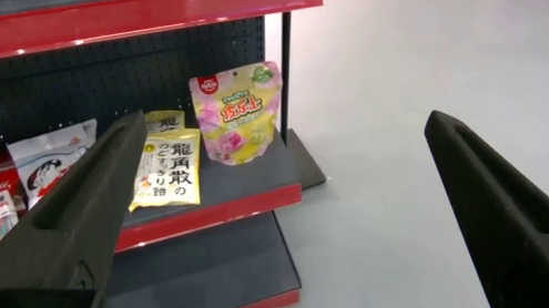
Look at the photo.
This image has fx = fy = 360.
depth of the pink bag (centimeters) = 71
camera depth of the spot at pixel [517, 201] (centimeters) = 9
